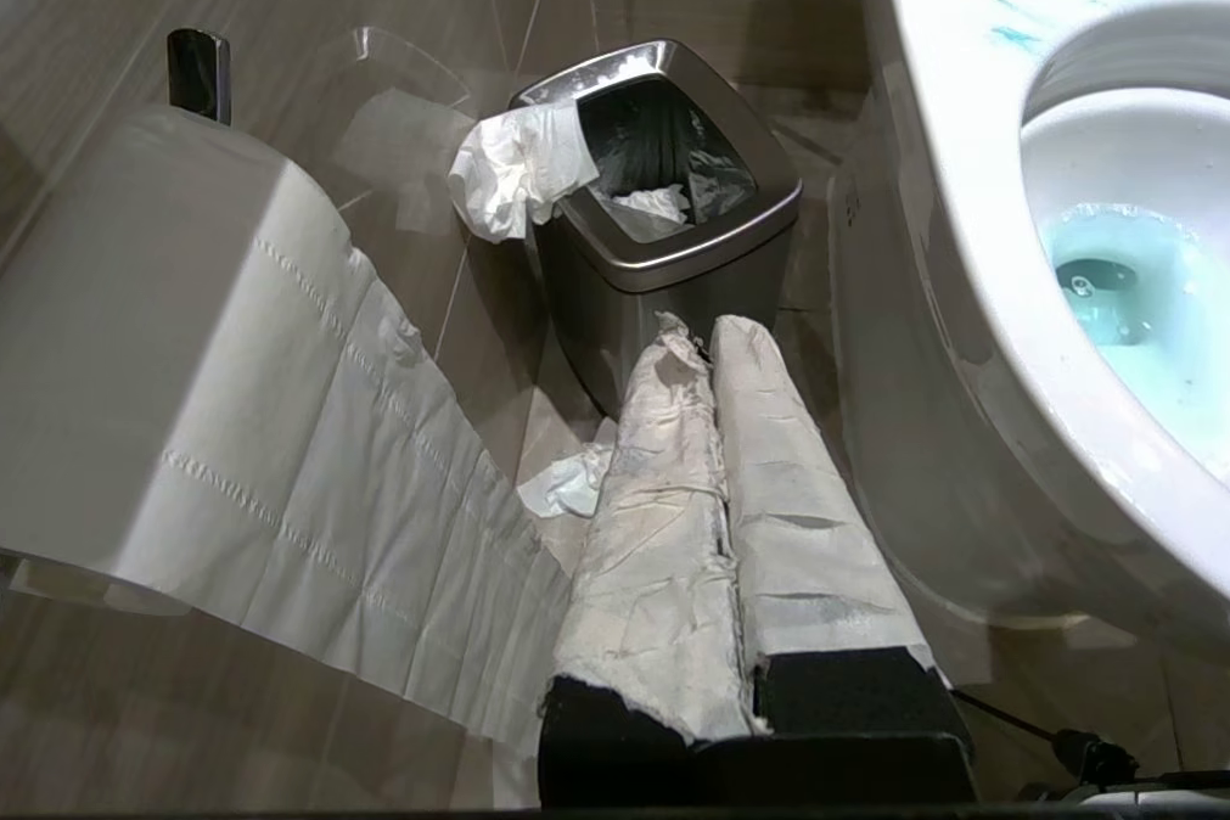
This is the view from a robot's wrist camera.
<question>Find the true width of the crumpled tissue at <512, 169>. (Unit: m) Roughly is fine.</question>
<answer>0.11 m</answer>
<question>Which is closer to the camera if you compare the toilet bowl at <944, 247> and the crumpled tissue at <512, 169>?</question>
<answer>The toilet bowl</answer>
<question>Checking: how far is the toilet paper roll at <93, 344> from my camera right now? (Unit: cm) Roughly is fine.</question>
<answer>16 cm</answer>
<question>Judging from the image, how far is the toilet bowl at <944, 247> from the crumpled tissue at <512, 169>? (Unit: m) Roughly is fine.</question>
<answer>0.32 m</answer>
